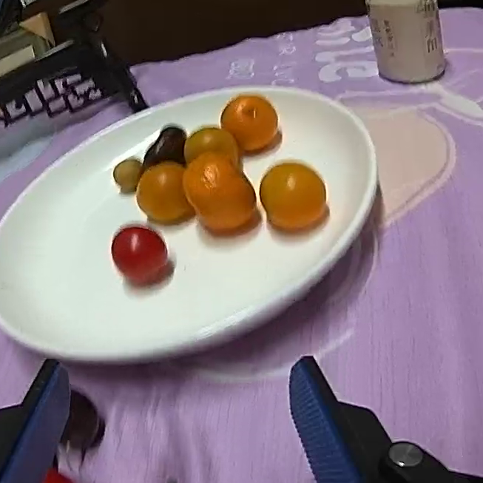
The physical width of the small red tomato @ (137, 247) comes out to 0.031 m.
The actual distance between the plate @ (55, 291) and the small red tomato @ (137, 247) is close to 0.070 m.
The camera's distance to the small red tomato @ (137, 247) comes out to 0.248 m.
